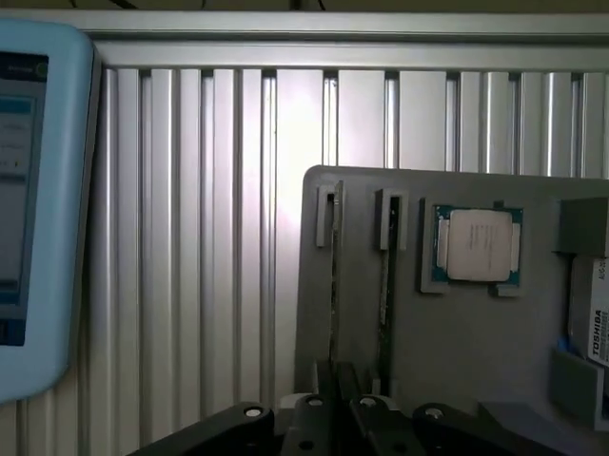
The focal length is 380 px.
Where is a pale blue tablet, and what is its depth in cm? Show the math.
Location: (49, 66)
Endpoints: (49, 24), (49, 386)
Span in pixels = 386 - 24 = 362 px
Real span ≈ 20.3 cm
Distance = focal length · real span / span in pixels = 380 · 20.3 / 362 = 21.3 cm
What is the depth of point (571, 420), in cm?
23.9
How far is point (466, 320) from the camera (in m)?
0.24
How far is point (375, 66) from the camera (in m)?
0.24
